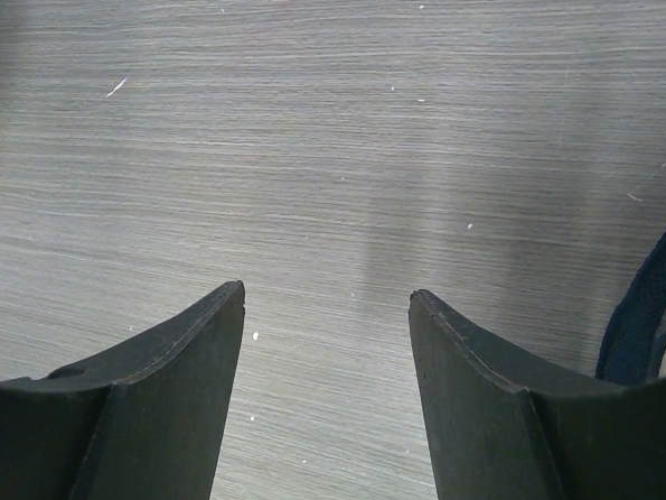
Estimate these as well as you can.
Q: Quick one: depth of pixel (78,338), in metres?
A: 0.378 m
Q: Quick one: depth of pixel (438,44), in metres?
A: 0.291 m
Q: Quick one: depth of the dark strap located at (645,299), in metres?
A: 0.158 m
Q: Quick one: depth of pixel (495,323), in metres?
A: 0.281 m
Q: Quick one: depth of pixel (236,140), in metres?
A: 0.334 m
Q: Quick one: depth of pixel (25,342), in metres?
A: 0.395 m
